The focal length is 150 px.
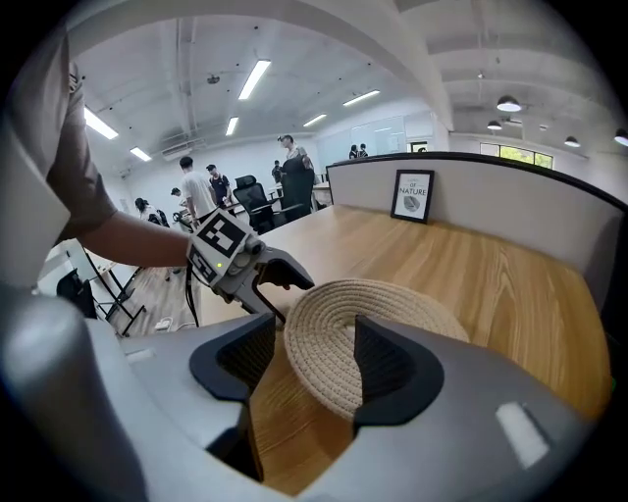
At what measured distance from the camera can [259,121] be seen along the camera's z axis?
418.3 cm

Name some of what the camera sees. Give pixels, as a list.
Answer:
- rope lid (383, 300)

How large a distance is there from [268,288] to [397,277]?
314 millimetres

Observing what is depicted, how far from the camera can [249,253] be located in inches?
8.52

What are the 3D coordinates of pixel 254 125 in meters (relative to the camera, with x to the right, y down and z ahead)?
(-2.114, -4.373, 4.320)

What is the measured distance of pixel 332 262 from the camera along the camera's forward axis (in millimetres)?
408

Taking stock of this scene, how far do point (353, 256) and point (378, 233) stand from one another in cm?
15.7

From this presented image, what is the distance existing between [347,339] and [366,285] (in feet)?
0.26

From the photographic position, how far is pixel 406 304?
160mm

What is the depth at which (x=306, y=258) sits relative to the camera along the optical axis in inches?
17.86

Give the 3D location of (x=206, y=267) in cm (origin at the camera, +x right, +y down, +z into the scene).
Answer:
(-13.9, 2.8, 16.9)

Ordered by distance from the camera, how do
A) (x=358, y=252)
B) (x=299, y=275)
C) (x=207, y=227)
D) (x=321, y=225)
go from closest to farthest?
(x=207, y=227) → (x=299, y=275) → (x=358, y=252) → (x=321, y=225)

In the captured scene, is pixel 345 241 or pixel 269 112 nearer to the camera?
pixel 345 241

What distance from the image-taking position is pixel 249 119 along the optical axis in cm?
389.4

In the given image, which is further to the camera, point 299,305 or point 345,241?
point 345,241

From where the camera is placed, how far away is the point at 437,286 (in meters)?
0.25

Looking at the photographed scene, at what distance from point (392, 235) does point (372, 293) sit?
0.34 metres

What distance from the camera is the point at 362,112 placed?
4018mm
